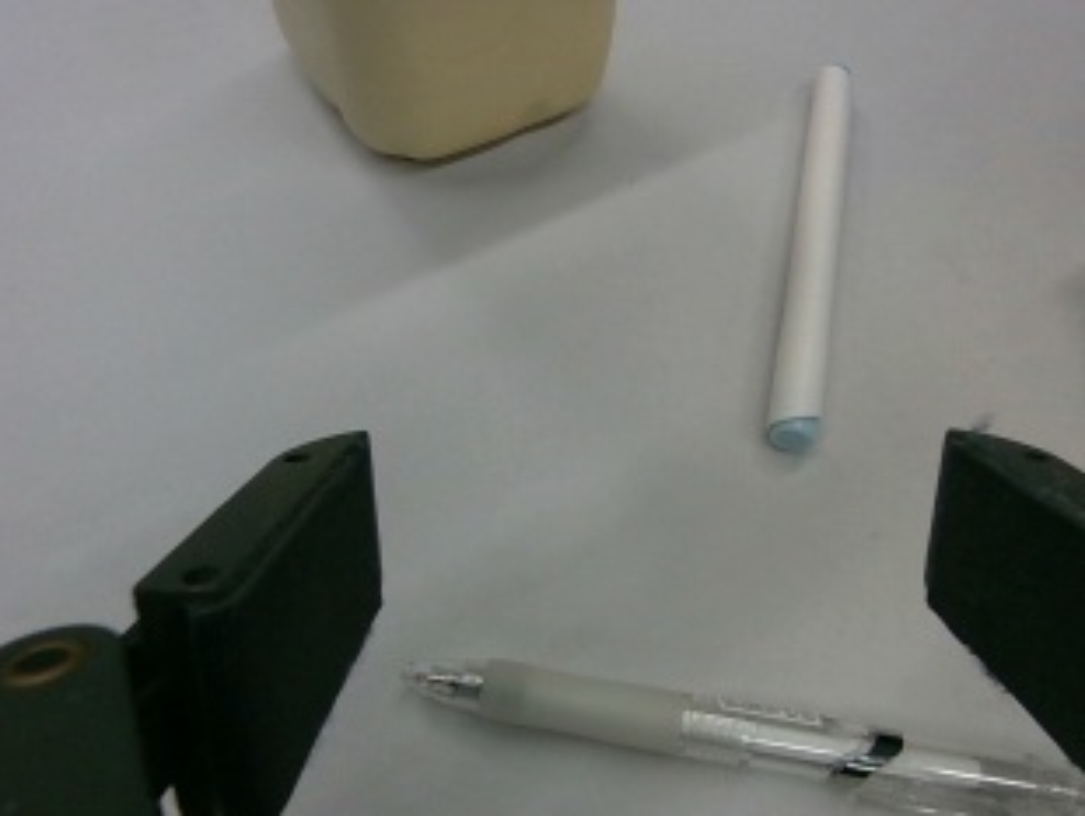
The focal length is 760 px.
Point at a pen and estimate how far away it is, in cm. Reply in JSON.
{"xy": [1034, 800], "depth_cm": 14.6}
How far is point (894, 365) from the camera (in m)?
0.20
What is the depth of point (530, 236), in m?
0.22
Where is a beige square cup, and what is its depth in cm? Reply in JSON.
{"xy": [442, 75], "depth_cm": 19.4}
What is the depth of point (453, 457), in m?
0.18
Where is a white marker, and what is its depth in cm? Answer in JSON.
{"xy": [799, 386], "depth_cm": 19.0}
